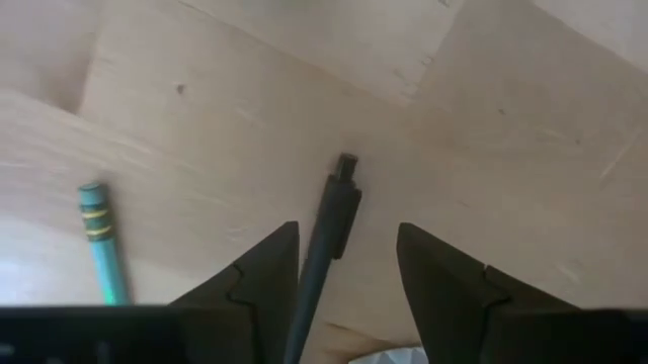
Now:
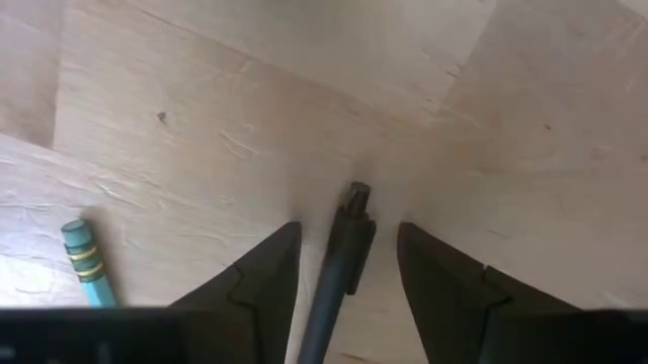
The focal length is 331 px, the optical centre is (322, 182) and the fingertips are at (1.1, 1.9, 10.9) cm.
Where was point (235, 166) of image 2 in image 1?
[241, 135]
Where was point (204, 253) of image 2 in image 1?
[205, 217]
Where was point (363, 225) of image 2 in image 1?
[350, 193]
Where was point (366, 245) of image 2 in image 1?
[352, 212]
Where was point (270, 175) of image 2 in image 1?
[271, 145]
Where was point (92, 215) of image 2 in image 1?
[107, 178]
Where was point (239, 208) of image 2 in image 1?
[241, 175]
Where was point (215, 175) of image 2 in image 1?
[222, 143]
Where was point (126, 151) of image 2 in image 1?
[144, 119]
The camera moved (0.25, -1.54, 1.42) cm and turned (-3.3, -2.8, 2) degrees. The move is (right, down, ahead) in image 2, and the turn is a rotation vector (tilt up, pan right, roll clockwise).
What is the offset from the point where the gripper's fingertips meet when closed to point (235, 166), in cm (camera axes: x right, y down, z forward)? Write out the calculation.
Match in image 1: (241, 135)
Lens distortion: small
With the camera's turn undone = (241, 135) rotated by (3.3, 2.8, -2) degrees = (255, 119)
Parallax in y = 119 - 166 = -47 px
Pixels from centre = 119 - 182 = -63 px
Depth = (focal length × move down - pixels from centre × move ahead) / parallax = (331 × (-1.54) - (-63) × 1.42) / (-47) = (-509.74 - (-89.46)) / (-47) = -420.28 / (-47) = 8.9 cm
Right of the camera = (x - centre x) × depth / focal length = (235 - 322) × 8.9 / 331 = -2.3 cm
Down from the camera = (y - centre y) × depth / focal length = (166 - 182) × 8.9 / 331 = -0.4 cm
From the fingertips = (right, down, depth) - fingertips = (-2.3, -0.4, 8.9) - (1.1, 1.9, 10.9) = (-3.4, -2.3, -2.0) cm
Between the fingers? no
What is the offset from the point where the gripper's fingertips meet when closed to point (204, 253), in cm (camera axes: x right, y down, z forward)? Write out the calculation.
Match in image 1: (205, 217)
Lens distortion: small
With the camera's turn undone = (205, 217) rotated by (3.3, 2.8, -2) degrees = (224, 201)
Parallax in y = 201 - 253 = -52 px
Pixels from centre = 201 - 182 = 19 px
Depth = (focal length × move down - pixels from centre × move ahead) / parallax = (331 × (-1.54) - 19 × 1.42) / (-52) = (-509.74 - 26.98) / (-52) = -536.72 / (-52) = 10.3 cm
Right of the camera = (x - centre x) × depth / focal length = (204 - 322) × 10.3 / 331 = -3.7 cm
Down from the camera = (y - centre y) × depth / focal length = (253 - 182) × 10.3 / 331 = 2.2 cm
From the fingertips = (right, down, depth) - fingertips = (-3.7, 2.2, 10.3) - (1.1, 1.9, 10.9) = (-4.8, 0.3, -0.6) cm
Between the fingers? maybe
